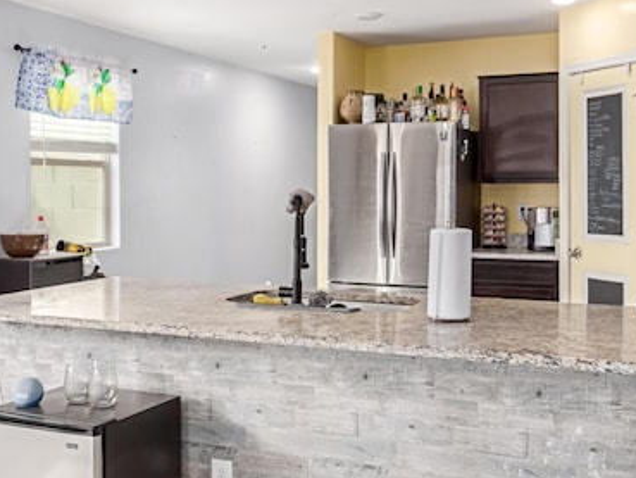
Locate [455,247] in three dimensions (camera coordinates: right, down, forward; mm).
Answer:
(408, 24, 2458)

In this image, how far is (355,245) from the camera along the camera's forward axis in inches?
231

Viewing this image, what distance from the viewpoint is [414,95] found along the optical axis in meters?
6.37

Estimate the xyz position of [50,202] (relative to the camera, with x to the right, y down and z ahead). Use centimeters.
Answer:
(-179, -24, 549)

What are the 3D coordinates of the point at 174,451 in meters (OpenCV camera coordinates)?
(-0.48, 0.71, 2.80)

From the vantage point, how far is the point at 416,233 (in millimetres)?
5675

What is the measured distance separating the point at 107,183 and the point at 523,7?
3.17 meters

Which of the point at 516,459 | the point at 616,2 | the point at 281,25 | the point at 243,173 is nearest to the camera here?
the point at 516,459

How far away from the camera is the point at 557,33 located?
602cm

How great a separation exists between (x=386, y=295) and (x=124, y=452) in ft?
3.78

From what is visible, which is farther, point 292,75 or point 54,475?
point 292,75

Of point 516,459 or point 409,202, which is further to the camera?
point 409,202

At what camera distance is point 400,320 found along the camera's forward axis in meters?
2.57

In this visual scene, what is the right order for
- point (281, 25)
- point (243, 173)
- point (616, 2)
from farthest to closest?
point (243, 173), point (281, 25), point (616, 2)

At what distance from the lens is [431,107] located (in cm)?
609

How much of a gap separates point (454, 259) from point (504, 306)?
1.37 ft

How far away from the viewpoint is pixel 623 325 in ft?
7.99

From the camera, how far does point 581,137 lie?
5215 millimetres

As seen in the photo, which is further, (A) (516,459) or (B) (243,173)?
(B) (243,173)

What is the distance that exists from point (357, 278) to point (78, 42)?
2.54 meters

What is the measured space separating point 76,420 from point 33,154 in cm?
324

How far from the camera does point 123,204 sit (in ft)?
20.1

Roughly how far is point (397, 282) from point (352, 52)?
6.02 feet
